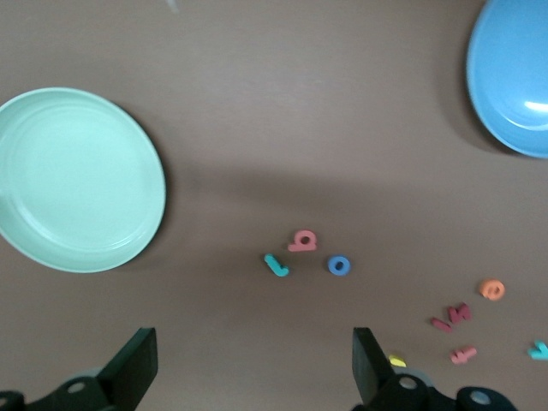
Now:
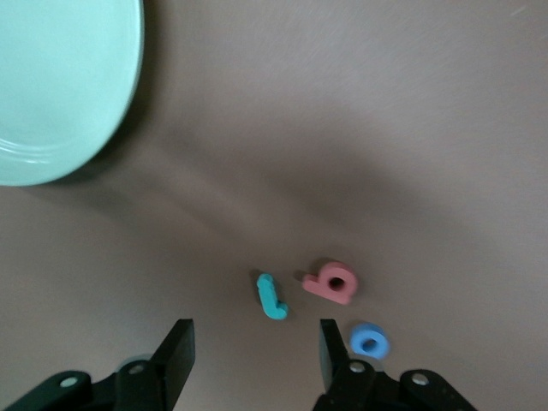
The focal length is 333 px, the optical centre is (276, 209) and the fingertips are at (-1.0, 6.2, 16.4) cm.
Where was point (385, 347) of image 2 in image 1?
[348, 263]
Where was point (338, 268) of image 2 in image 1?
[302, 231]
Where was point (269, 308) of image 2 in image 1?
[277, 271]
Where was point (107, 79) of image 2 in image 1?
[147, 183]
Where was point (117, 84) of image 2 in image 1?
[154, 183]
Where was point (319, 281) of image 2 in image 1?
[296, 243]
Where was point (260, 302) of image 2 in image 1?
[271, 270]
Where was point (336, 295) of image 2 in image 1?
[308, 246]
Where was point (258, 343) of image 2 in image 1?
[281, 295]
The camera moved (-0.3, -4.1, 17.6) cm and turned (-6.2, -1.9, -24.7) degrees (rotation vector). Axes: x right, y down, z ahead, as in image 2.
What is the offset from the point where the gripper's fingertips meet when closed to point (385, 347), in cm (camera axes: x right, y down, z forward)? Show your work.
Match in image 1: (348, 263)
Lens distortion: small
With the camera's turn undone = (348, 263) rotated by (6.2, 1.9, 24.7) degrees = (337, 255)
Shift in y = 255 - 347 = -92 px
Pixels from centre = 255 - 209 = 46 px
Depth = (focal length × move down - pixels from centre × move ahead) / shift = (333 × (-4.1) - 46 × 17.6) / (-92) = (-1365.3 - 809.6) / (-92) = -2174.9 / (-92) = 23.6 cm
Right of the camera = (x - centre x) × depth / focal length = (385 - 276) × 23.6 / 333 = 7.7 cm
Down from the camera = (y - centre y) × depth / focal length = (347 - 209) × 23.6 / 333 = 9.8 cm
Offset = (right, down, depth) - fingertips = (7.7, 9.8, 23.6) - (-1.0, 6.2, 16.4) = (8.7, 3.6, 7.2) cm
If I closed now, would that point be between the fingertips? no
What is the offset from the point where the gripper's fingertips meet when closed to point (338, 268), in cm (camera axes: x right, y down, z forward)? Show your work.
Match in image 1: (302, 231)
Lens distortion: small
With the camera's turn undone = (302, 231) rotated by (6.2, 1.9, 24.7) degrees = (309, 207)
Shift in y = 207 - 268 = -61 px
Pixels from centre = 207 - 209 = -2 px
Depth = (focal length × move down - pixels from centre × move ahead) / shift = (333 × (-4.1) - (-2) × 17.6) / (-61) = (-1365.3 - (-35.2)) / (-61) = -1330.1 / (-61) = 21.8 cm
Right of the camera = (x - centre x) × depth / focal length = (338 - 276) × 21.8 / 333 = 4.1 cm
Down from the camera = (y - centre y) × depth / focal length = (268 - 209) × 21.8 / 333 = 3.9 cm
Offset = (right, down, depth) - fingertips = (4.1, 3.9, 21.8) - (-1.0, 6.2, 16.4) = (5.1, -2.3, 5.4) cm
If I closed now, would that point be between the fingertips? no
